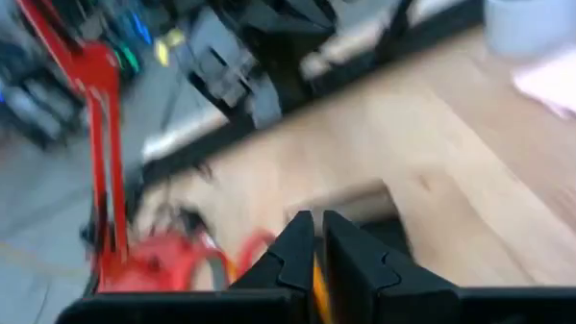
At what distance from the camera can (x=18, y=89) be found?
330.7cm

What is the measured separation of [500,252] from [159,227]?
42.6 centimetres

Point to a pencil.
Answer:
[315,278]

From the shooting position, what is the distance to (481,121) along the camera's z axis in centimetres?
34.0

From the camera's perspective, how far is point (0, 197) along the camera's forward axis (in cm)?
380.1

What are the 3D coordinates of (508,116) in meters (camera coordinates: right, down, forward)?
(0.232, -0.048, 0.328)

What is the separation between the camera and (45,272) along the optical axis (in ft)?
7.05

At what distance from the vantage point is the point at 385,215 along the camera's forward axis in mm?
295

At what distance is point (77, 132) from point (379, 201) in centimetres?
447.5

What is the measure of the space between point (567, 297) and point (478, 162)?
31.8 cm

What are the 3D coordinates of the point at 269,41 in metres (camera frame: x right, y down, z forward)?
(-0.014, -0.092, 0.240)

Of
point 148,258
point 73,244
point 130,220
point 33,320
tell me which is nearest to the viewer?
point 148,258

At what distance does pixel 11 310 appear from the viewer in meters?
2.03

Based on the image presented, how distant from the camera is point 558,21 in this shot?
336 millimetres

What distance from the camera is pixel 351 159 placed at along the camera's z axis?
394 mm

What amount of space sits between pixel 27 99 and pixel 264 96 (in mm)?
4196

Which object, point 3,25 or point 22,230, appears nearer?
point 22,230

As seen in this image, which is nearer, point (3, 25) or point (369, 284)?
point (369, 284)
